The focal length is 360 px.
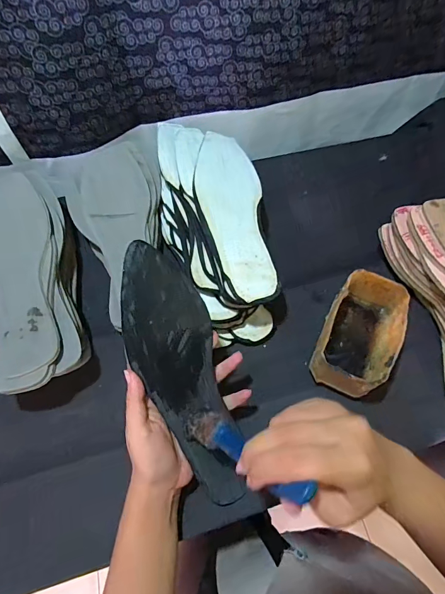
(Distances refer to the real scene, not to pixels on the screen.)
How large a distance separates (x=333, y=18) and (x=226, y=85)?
0.691 ft

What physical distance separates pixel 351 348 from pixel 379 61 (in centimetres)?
62.4

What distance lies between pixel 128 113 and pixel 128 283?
47.1 centimetres

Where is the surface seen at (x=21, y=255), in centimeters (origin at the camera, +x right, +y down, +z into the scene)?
(-23.4, -4.9, 41.4)

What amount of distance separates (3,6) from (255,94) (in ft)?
1.357

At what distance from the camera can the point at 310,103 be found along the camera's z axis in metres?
0.767

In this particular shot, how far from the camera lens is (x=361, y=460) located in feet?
0.672

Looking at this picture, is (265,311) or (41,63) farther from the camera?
(41,63)

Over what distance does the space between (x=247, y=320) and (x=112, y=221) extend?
0.700 feet

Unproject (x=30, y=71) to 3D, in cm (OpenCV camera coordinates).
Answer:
(-27.9, -32.7, 51.8)

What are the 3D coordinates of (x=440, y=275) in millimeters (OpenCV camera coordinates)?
(242, -24, 396)

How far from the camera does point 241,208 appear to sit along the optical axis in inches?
17.64

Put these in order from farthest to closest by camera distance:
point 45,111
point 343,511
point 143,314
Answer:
1. point 45,111
2. point 143,314
3. point 343,511

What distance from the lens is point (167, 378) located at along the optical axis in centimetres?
32.8

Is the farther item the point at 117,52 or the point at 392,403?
the point at 392,403

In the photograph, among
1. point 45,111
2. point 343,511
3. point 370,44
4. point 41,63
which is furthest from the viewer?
point 370,44

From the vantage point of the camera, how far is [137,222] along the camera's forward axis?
1.512 feet

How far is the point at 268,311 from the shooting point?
44.1 cm

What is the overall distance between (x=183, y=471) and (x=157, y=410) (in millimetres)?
62

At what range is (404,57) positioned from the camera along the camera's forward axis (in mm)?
715

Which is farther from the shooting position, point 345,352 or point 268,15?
point 268,15

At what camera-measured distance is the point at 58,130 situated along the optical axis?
0.599m

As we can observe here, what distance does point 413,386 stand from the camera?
69.1 cm
